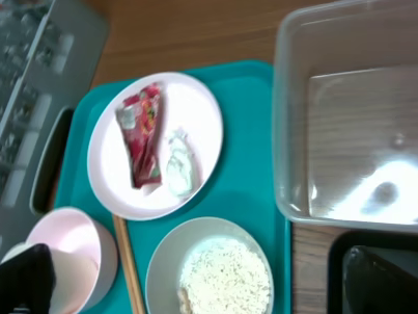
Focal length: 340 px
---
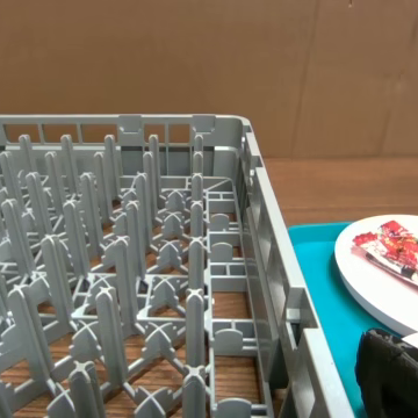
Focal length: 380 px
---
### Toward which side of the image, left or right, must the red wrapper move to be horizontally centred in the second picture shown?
left

